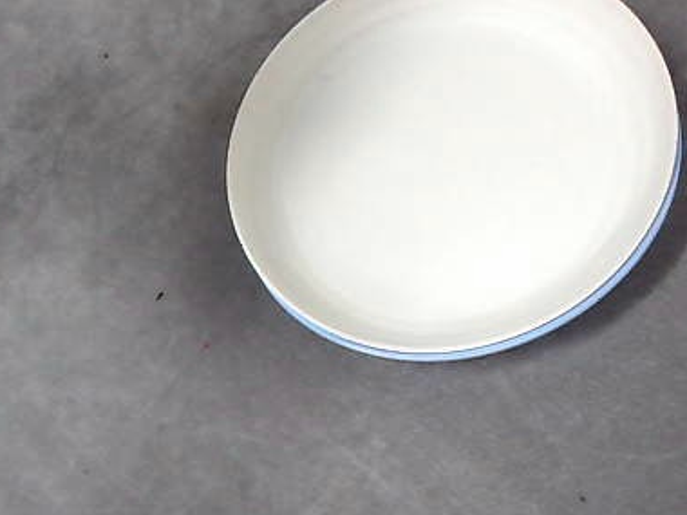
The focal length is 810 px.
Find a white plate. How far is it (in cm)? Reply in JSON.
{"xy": [451, 149], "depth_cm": 39.4}
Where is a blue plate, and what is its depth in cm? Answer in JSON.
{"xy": [487, 344], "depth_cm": 34.2}
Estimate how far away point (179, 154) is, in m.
0.459
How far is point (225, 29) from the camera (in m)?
0.481
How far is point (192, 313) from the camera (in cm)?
41.8
